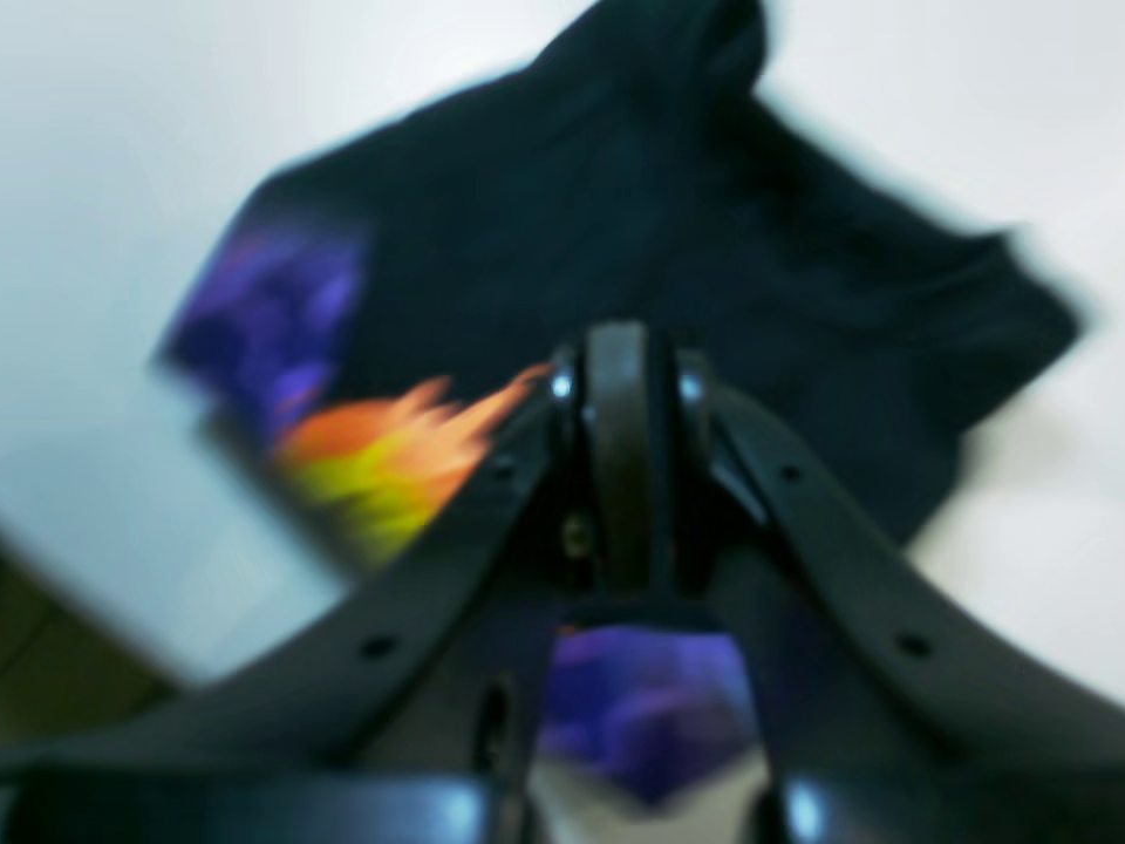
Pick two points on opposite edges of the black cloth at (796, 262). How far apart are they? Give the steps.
True size ≈ 27.8 cm
Edges: (334, 151), (1075, 330)
Size in pixels = sqrt((1075 - 334)^2 + (330 - 151)^2) = 762 px
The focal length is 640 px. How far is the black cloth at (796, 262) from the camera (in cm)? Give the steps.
Depth = focal length * true size / size in pixels = 640 * 27.8 / 762 = 23.3 cm
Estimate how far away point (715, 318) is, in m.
0.216
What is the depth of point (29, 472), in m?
0.204
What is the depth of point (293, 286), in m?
0.216
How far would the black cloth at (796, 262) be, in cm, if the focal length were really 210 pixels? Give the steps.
Depth = focal length * true size / size in pixels = 210 * 27.8 / 762 = 7.7 cm
